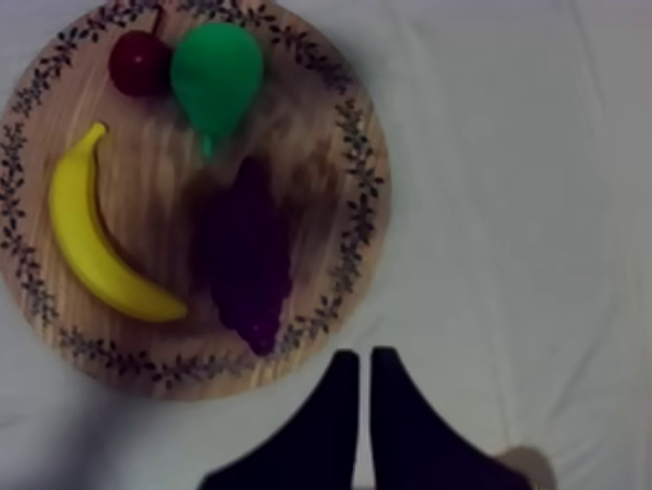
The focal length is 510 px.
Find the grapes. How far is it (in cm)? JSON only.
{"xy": [247, 254], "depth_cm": 31.3}
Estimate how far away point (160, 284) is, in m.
0.334
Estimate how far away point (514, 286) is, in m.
0.433
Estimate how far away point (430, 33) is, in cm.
39.2
